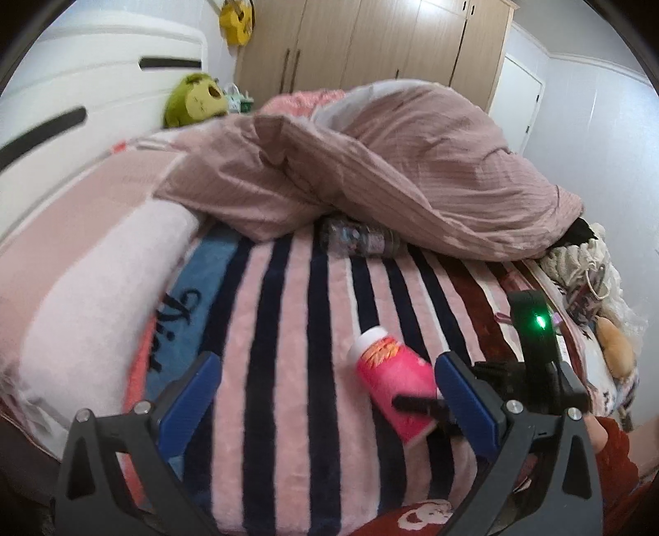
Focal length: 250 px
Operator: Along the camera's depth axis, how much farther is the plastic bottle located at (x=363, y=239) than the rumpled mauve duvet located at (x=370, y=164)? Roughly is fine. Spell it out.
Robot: seven centimetres
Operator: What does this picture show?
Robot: It shows a gripper reaching over a messy bed with a bunched-up cover, a bottle and a few other items on it, with wardrobes behind.
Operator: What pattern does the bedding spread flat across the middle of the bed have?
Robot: It has bold stripes, mainly pink and dark navy.
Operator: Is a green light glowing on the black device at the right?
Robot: Yes, a small green light is glowing on it.
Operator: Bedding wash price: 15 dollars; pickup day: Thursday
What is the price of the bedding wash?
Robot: 15 dollars
